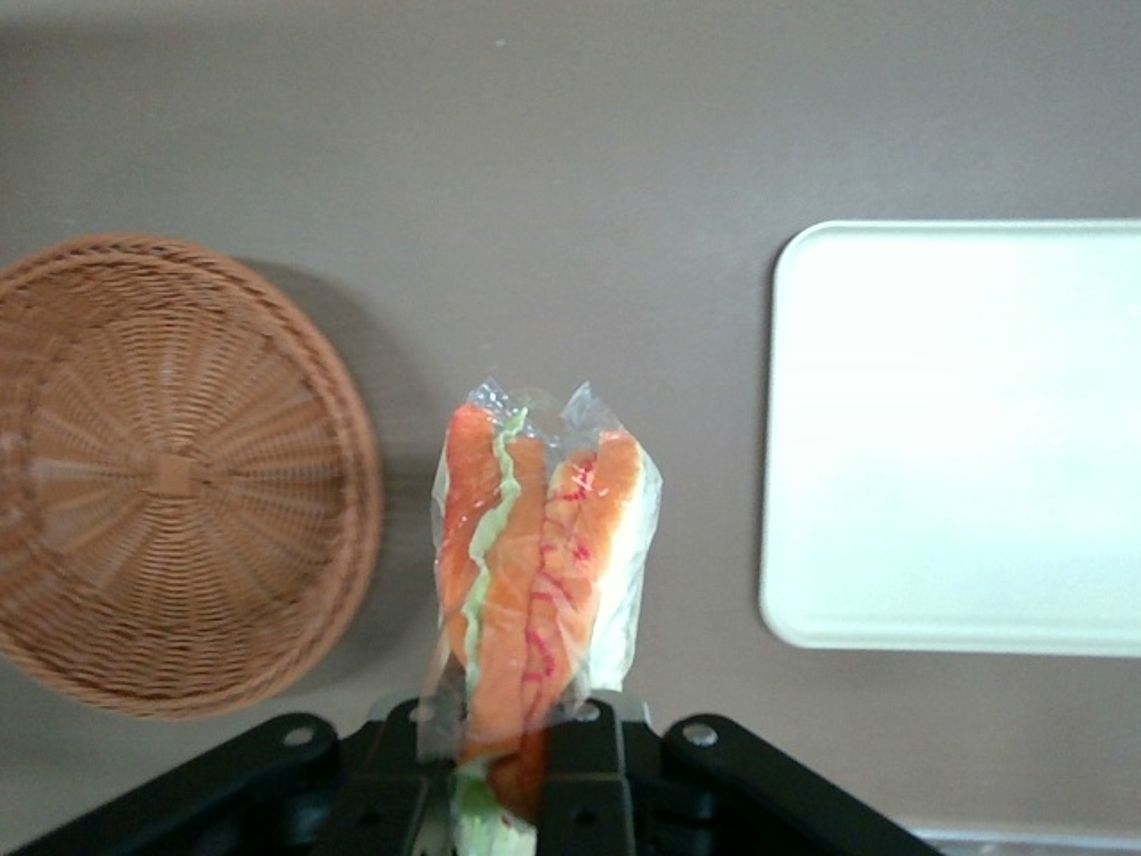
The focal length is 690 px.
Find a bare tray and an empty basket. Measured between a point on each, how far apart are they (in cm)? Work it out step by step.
Bare tray: at (963, 430), depth: about 42.8 cm
Empty basket: at (170, 471), depth: about 44.3 cm
Difference across the image: about 50.4 cm
Depth difference = 44.3 - 42.8 = 1.5 cm
Distance = sqrt(difference across the image^2 + depth difference^2) = sqrt(50.4^2 + 1.5^2) = 50.4 cm
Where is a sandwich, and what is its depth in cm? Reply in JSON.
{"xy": [537, 571], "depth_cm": 12.9}
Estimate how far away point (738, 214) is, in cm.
42.3
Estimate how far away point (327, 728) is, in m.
0.113
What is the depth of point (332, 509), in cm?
44.2
